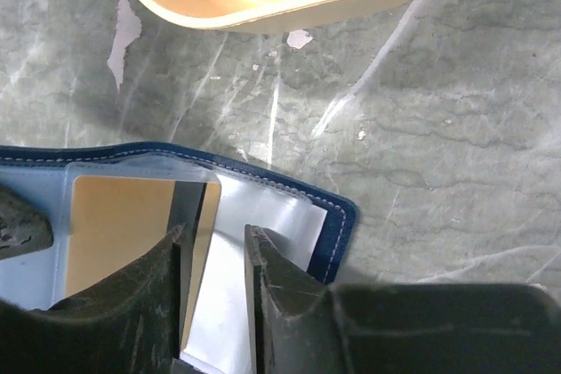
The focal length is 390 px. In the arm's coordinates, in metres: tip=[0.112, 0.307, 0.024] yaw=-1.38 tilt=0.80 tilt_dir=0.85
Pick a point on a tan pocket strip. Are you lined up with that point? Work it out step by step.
Tan pocket strip: pixel (116, 230)
Where the gripper would land if it went straight down: (223, 232)
Offset right in the image ≈ -0.027 m
Offset up in the image ≈ 0.005 m
Image right, in the arm's axes = (cos(yaw), sin(yaw)) = (cos(-1.38), sin(-1.38)) = (0.190, -0.982)
Image up, in the arm's axes = (-sin(yaw), cos(yaw)) = (0.982, 0.190)
Move = offset right × image right + offset up × image up = -0.027 × (0.190, -0.982) + 0.005 × (0.982, 0.190) = (0.000, 0.027) m
New position = tip + move = (0.112, 0.307) + (0.000, 0.027) = (0.112, 0.334) m
Length of the move = √(0.000² + 0.027²) = 0.027 m
Lined up (within 0.02 m)? 0.027 ≥ 0.02, so no
